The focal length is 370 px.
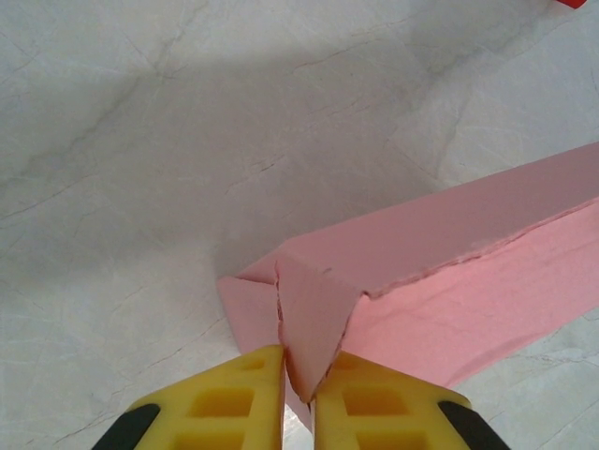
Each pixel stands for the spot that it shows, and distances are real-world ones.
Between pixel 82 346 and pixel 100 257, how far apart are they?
0.040 metres

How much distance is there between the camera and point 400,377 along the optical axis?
72 mm

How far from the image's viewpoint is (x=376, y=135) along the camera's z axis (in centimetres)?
22.5

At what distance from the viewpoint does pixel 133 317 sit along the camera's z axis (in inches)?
6.69

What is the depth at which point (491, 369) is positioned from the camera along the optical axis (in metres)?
0.243

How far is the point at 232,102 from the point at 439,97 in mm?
141

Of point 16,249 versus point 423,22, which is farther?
point 423,22

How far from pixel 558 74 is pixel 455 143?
0.422 ft

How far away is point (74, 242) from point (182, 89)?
9.0 cm

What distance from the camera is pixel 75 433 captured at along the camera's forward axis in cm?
15.8

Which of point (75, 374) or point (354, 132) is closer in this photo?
point (75, 374)

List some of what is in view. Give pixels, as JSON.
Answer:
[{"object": "box", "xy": [440, 244]}]

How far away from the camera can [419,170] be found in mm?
234

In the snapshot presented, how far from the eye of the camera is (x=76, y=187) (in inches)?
6.54

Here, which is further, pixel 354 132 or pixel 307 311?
pixel 354 132

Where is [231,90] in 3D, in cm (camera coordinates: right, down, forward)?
(-3.3, -7.2, 19.5)

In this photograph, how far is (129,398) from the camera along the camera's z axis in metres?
0.167

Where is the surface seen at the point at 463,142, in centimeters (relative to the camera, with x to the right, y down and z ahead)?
(11.6, -5.7, 24.9)
